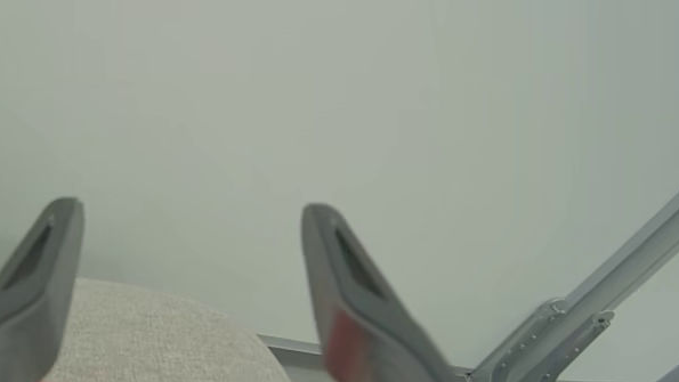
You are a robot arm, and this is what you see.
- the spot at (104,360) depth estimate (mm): 240
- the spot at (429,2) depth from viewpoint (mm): 502
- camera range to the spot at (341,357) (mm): 86
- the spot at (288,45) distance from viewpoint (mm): 482
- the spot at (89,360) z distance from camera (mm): 236
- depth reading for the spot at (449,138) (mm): 610
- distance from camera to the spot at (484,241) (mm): 744
